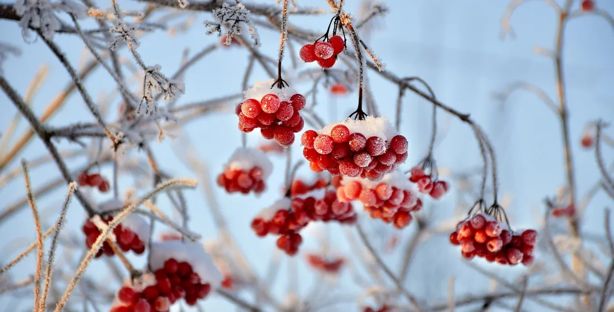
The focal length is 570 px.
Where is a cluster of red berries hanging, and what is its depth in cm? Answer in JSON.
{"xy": [356, 148], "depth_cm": 27.3}
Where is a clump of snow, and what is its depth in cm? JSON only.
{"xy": [366, 127], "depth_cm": 28.1}
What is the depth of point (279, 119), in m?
0.283
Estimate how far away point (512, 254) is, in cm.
34.5
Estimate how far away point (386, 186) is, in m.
0.342
